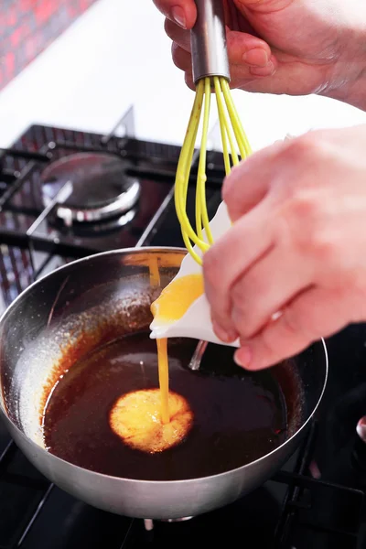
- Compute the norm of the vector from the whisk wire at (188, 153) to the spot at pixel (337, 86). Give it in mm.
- 280 mm
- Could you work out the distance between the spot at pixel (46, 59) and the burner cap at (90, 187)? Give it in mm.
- 248 mm
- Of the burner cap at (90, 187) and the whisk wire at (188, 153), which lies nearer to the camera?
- the whisk wire
